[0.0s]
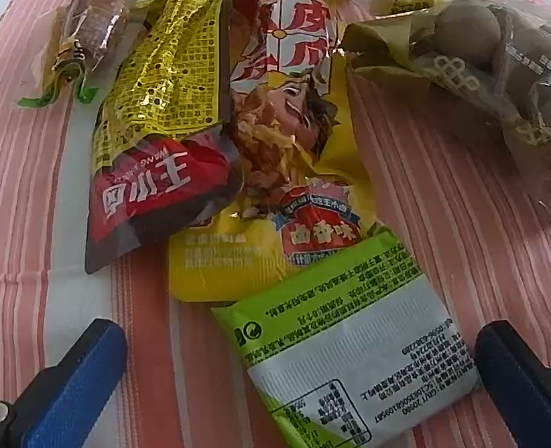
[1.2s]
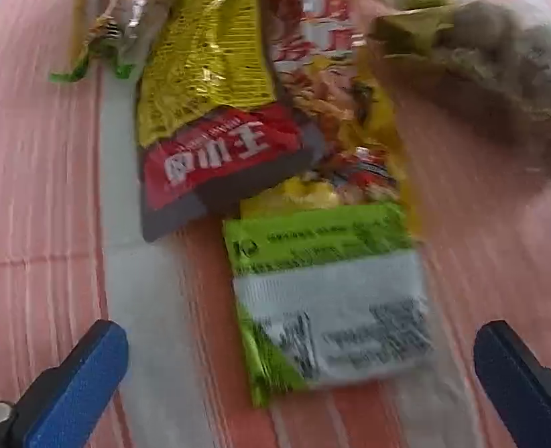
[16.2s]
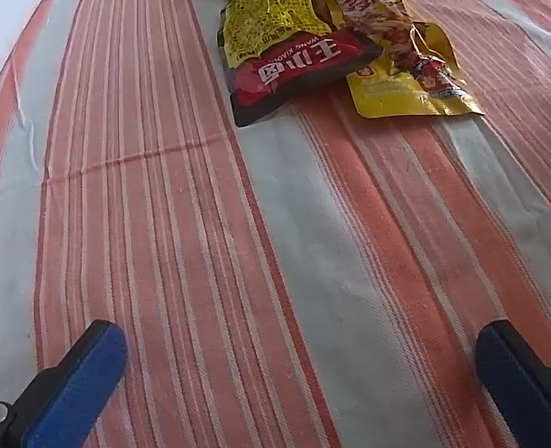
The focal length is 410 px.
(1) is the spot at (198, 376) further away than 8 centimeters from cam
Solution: yes
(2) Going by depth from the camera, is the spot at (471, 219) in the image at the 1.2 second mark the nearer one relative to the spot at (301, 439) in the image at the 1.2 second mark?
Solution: no
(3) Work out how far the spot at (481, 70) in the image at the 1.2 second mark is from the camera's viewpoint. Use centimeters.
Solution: 12.4
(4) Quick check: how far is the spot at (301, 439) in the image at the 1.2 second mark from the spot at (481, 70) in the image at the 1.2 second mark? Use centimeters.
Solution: 13.1
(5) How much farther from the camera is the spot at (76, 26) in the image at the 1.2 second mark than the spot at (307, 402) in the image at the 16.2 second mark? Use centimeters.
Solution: 4.8
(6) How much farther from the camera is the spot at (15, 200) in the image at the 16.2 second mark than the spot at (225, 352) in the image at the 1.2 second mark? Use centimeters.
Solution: 3.2
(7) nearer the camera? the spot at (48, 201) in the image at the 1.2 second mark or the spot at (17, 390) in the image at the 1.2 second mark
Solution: spot at (17, 390) in the image at the 1.2 second mark
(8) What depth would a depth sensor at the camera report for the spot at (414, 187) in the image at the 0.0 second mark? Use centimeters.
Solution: 12.7
